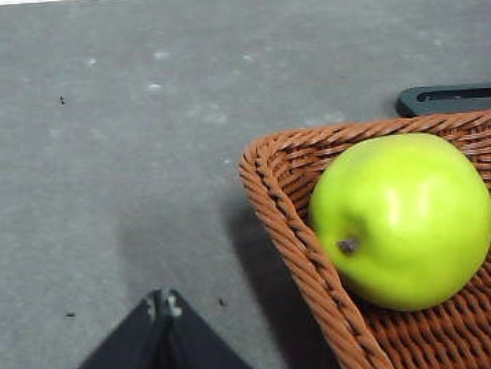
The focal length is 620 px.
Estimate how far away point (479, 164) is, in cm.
32.6
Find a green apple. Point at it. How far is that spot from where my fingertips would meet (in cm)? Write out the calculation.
Where the fingertips would meet: pixel (162, 311), depth: about 13.3 cm
Green apple: pixel (402, 204), depth: about 24.1 cm
Forward = object depth - fingertip depth = 24.1 - 13.3 = 10.8 cm
Right of the fingertips: about 9.2 cm
Down from the fingertips: about -2.0 cm
Distance = sqrt(forward^2 + right^2 + down^2) = sqrt(10.8^2 + 9.2^2 + (-2.0)^2) = 14.3 cm
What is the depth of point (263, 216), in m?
0.258
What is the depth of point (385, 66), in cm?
53.6
